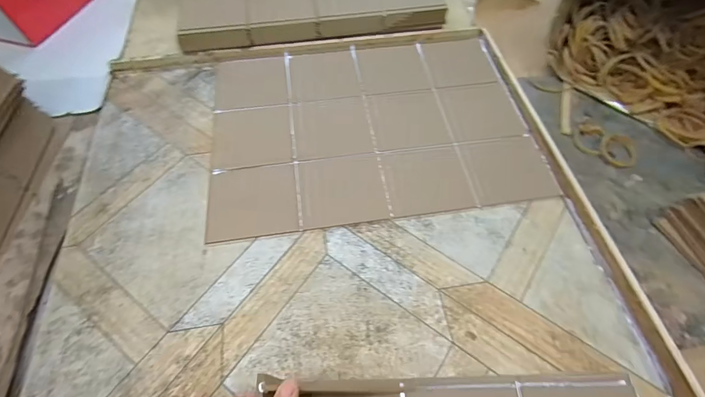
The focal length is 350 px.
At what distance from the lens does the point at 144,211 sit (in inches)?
16.82

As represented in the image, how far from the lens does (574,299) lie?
0.372m

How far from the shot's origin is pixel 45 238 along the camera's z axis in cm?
42.3

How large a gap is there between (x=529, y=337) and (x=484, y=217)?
5.46 inches

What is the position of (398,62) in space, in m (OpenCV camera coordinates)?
(0.073, -0.218, 0.558)

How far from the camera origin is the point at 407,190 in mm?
439

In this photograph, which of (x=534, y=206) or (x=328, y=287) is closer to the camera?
(x=328, y=287)

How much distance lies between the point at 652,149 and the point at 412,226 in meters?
0.349

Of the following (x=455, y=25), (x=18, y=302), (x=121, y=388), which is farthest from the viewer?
(x=455, y=25)

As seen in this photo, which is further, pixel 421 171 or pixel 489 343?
pixel 421 171

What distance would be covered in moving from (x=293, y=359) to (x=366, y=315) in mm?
83

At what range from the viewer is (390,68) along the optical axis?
550 mm

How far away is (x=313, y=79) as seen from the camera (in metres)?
0.542

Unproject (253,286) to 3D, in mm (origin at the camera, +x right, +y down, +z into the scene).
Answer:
(-107, 96, 379)

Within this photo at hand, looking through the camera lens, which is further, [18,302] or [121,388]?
[18,302]

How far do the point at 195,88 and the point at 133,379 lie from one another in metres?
0.401

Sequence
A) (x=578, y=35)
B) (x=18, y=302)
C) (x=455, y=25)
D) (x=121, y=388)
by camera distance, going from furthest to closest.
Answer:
(x=455, y=25) → (x=578, y=35) → (x=18, y=302) → (x=121, y=388)

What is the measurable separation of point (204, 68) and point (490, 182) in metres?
0.469

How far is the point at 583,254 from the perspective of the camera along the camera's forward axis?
1.307ft

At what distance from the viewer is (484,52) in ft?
1.856

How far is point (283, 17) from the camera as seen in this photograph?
1.862 feet

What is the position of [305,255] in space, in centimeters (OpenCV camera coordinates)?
(-5.3, 6.5, 39.6)

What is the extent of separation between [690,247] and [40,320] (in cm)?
70.4
